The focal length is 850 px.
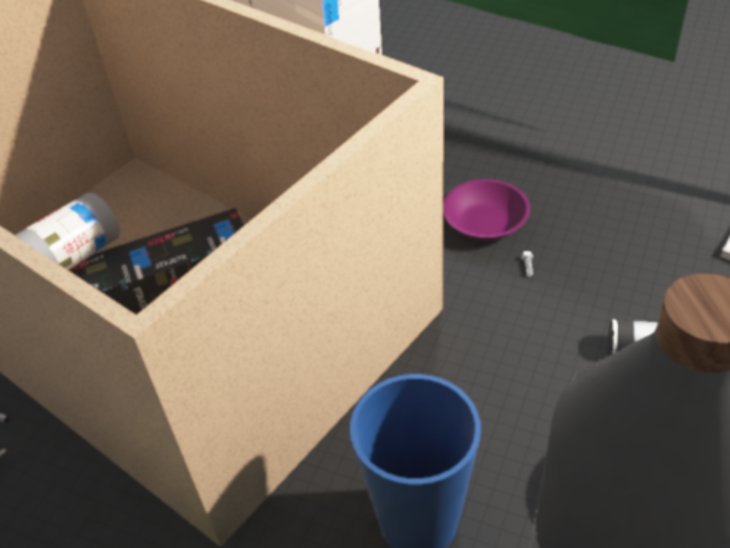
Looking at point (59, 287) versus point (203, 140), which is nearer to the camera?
point (59, 287)

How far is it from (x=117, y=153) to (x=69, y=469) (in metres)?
0.348

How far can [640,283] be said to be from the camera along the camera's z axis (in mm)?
706

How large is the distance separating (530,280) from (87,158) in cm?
43.3

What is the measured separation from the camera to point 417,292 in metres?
0.647

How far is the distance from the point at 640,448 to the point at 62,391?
41.4 centimetres

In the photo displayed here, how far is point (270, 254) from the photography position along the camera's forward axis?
1.542 ft

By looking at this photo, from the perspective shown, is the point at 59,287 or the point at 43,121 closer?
the point at 59,287

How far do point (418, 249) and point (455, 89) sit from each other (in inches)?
13.81

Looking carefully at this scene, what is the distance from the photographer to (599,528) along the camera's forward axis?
0.323 m

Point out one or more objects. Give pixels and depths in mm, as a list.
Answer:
- bottle [652, 483]: 303 mm
- cup [415, 445]: 554 mm

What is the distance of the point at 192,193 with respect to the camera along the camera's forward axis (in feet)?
2.688

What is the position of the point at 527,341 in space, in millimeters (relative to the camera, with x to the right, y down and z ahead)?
(128, 53, 672)

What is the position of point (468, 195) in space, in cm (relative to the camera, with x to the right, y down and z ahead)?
(9.4, -7.1, 77.9)

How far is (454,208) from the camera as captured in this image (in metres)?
0.769

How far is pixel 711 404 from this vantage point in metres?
0.289

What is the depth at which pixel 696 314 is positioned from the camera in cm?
27.9
